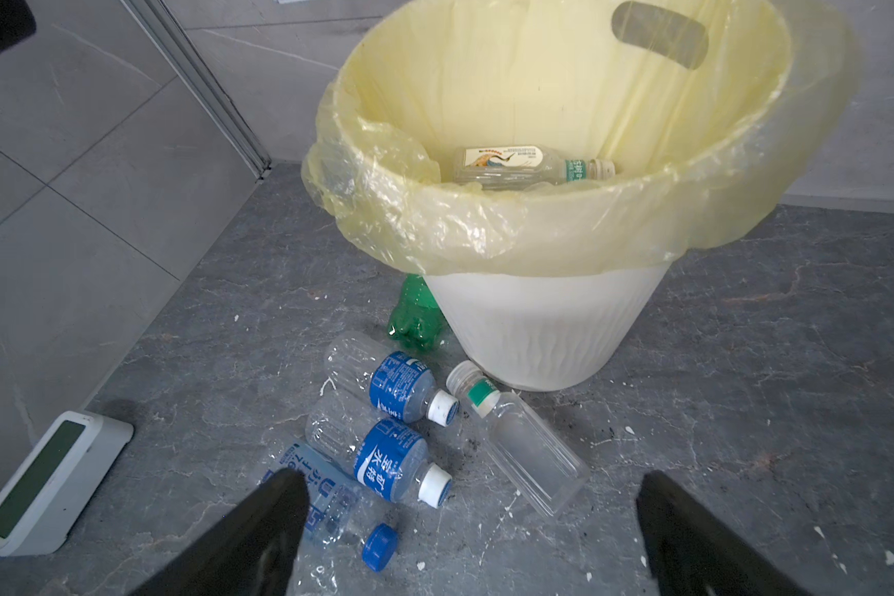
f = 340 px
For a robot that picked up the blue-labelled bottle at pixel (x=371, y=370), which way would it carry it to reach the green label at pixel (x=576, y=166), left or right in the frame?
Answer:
right
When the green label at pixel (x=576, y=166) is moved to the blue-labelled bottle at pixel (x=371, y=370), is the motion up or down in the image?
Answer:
down
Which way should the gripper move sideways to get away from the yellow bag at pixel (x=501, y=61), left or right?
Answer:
left
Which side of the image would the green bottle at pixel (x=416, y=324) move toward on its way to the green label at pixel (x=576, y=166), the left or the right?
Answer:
right
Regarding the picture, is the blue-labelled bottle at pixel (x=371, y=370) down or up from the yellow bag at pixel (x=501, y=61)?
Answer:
down
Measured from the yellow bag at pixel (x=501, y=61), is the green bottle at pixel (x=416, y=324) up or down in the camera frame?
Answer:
down
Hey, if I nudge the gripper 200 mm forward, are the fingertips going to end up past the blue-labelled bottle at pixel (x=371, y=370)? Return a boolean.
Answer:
False
